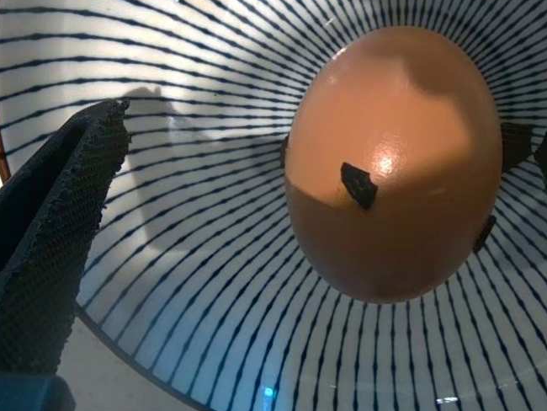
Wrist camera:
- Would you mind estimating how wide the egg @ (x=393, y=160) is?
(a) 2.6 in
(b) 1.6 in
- b
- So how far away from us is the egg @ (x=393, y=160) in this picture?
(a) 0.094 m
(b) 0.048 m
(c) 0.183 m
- a
